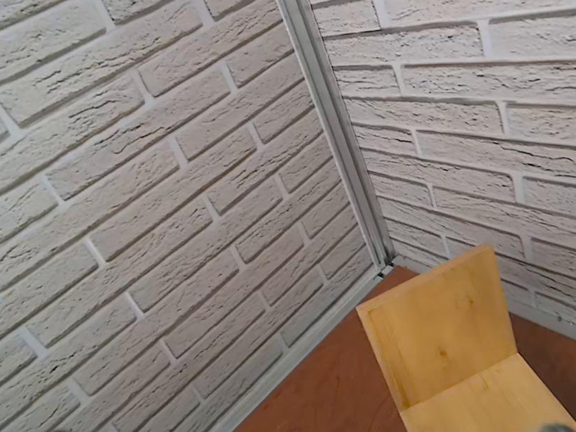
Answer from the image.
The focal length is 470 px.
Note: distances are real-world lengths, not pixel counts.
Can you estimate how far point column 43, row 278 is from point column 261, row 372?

38.0 cm

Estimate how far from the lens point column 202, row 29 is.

64.0 cm

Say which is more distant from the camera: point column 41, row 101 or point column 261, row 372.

Point column 261, row 372

